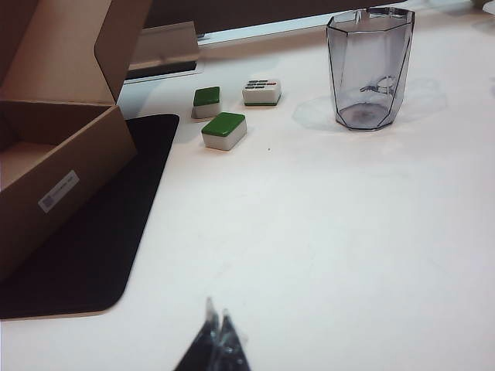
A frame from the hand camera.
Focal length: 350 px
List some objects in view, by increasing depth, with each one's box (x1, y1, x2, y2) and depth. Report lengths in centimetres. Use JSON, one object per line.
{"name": "black mat", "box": [0, 114, 179, 319], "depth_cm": 27.1}
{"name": "clear glass cup", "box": [326, 8, 415, 131], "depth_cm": 31.1}
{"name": "brown cardboard box", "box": [0, 0, 151, 281], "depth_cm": 41.2}

